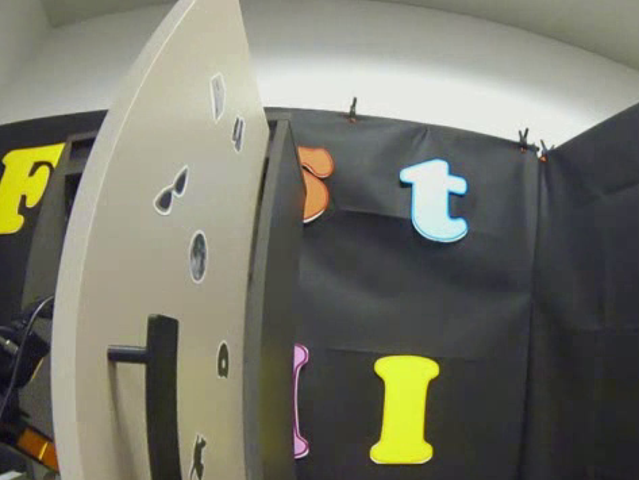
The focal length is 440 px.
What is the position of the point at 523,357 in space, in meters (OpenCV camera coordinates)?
(0.237, 0.152, 0.449)

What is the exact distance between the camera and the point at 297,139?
1.712 feet

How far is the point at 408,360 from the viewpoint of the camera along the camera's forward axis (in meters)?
0.44

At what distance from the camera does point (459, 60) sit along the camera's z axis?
2.426 ft

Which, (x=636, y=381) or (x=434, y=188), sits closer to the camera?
(x=636, y=381)

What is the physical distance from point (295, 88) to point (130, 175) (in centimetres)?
62.6

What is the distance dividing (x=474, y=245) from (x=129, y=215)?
459 mm

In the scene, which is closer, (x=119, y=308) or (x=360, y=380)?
(x=119, y=308)

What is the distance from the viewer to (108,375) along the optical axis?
8.1cm

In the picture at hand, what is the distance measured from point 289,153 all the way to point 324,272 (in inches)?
8.63

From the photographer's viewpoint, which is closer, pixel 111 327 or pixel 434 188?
pixel 111 327

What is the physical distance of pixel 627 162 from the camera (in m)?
0.37

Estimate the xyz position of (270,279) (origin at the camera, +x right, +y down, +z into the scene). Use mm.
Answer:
(-27, 24, 239)

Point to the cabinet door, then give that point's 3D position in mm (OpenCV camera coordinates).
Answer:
(158, 298), at (-44, 15, 112)

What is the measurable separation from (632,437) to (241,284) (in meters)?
0.35

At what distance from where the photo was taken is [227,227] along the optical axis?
7.24 inches

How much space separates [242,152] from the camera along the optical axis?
0.653 ft

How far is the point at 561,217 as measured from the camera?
18.50 inches
